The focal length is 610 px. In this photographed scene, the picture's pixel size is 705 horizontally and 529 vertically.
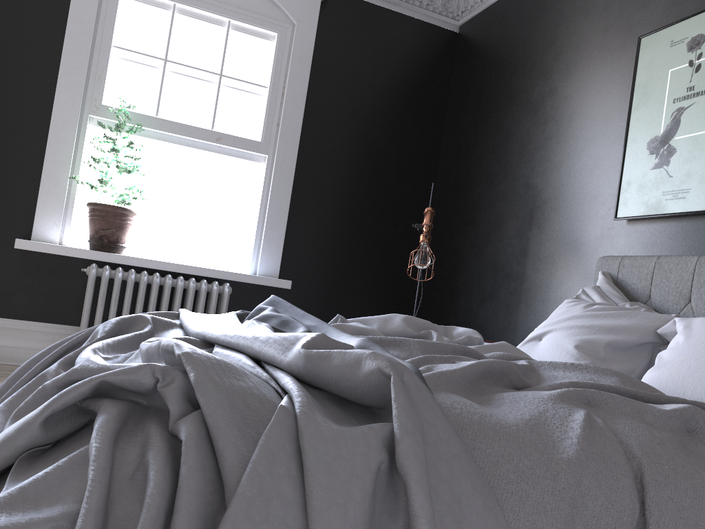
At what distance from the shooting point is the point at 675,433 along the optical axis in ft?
4.85

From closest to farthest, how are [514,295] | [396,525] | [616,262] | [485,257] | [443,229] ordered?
[396,525], [616,262], [514,295], [485,257], [443,229]

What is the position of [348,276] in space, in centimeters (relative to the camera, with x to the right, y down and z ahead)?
(-4, 0, 541)

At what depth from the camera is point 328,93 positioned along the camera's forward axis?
5.30 meters

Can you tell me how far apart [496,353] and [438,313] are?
3092 millimetres

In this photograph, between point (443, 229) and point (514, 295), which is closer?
point (514, 295)

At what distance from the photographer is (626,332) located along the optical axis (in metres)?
2.60

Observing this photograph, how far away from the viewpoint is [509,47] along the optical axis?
4.90 metres

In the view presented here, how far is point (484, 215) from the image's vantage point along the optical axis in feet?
16.0

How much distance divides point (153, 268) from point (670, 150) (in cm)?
347

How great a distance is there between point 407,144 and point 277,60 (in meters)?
1.37

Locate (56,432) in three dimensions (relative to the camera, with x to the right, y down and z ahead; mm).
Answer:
(-491, 257, 1011)

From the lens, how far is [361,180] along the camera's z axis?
17.8 feet

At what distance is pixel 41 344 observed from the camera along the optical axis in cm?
452

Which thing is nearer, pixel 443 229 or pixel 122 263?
pixel 122 263

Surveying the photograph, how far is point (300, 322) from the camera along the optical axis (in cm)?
218

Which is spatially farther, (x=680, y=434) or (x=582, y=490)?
(x=680, y=434)

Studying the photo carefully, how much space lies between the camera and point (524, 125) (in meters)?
4.54

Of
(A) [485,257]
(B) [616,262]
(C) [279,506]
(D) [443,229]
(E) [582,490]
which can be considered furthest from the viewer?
(D) [443,229]

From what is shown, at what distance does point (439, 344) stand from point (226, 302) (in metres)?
2.80

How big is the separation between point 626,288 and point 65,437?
288 centimetres

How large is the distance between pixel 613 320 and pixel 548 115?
6.94 feet

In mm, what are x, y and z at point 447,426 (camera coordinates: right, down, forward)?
(165, 259, 1056)
